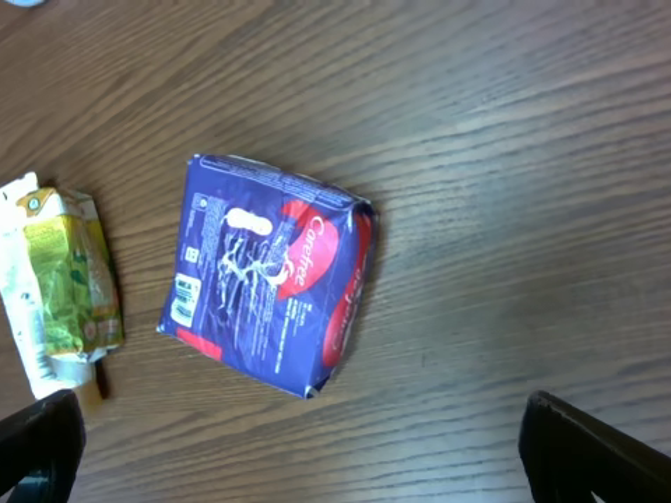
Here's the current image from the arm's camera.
Can you tell how far point column 481, row 370 is from the camera, in centimeters?
Answer: About 29.6cm.
Judging by depth only, is point column 280, row 397 nearer to the viewer than point column 575, row 102?
Answer: No.
Judging by depth only, is point column 105, row 438 nearer to the viewer than point column 238, row 130?
Answer: No.
Who's farther from the camera here, point column 140, row 246 or point column 418, row 257?
Answer: Point column 140, row 246.
Say how far point column 575, row 102 is from point column 481, row 370. (in centimeters)
Answer: About 16.9cm.
